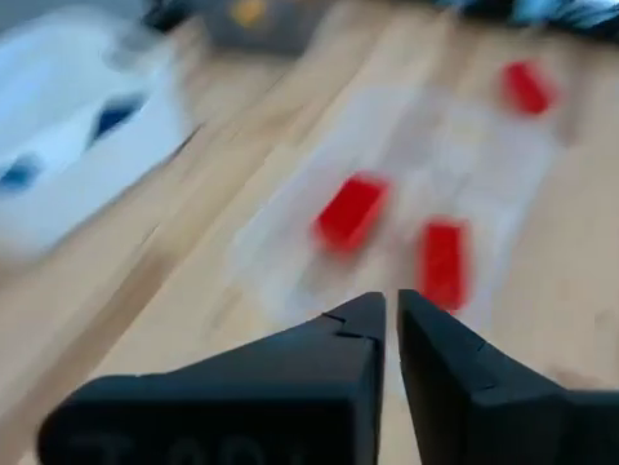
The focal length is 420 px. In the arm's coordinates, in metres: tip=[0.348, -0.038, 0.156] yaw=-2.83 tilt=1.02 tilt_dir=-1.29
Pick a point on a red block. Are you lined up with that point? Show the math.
Red block: at (344, 221)
Where the gripper would land if lowered straight down: (353, 453)
Error right in the picture: about -0.008 m
Error up in the picture: about 0.150 m
Picture right, in the arm's axes = (cos(yaw), sin(yaw)) = (cos(-2.83), sin(-2.83)) = (-0.952, -0.307)
Picture up, in the arm's axes = (-sin(yaw), cos(yaw)) = (0.307, -0.952)
Move = error right * picture right + error up * picture up = -0.008 * (-0.952, -0.307) + 0.150 * (0.307, -0.952) = (0.054, -0.140) m
New position = tip + move = (0.348, -0.038) + (0.054, -0.140) = (0.402, -0.178) m
Length of the move = sqrt(0.054^2 + (-0.140)^2) = 0.150 m
Lined up (within 0.02 m)? 0.150 >= 0.02, so no
